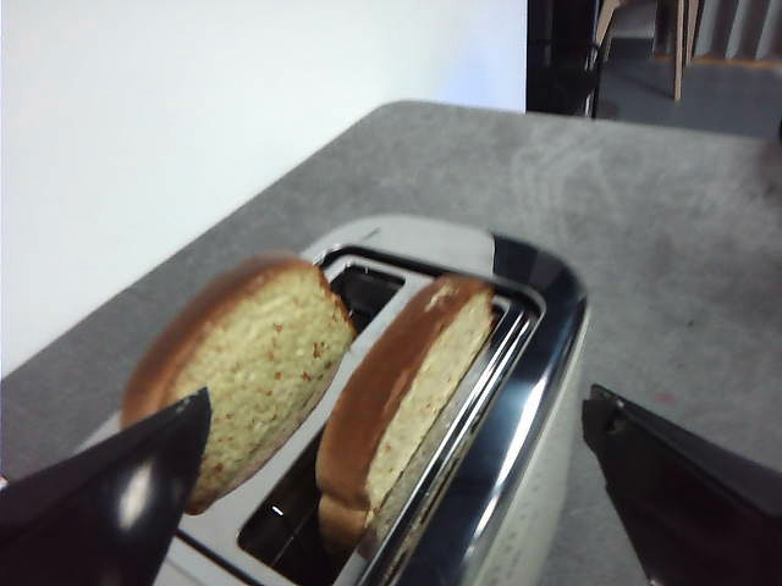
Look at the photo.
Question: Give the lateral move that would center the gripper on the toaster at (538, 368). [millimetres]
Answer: right 56 mm

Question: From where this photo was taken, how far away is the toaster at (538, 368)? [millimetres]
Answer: 224 mm

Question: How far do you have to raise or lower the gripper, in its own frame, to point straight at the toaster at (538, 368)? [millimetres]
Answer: down 35 mm

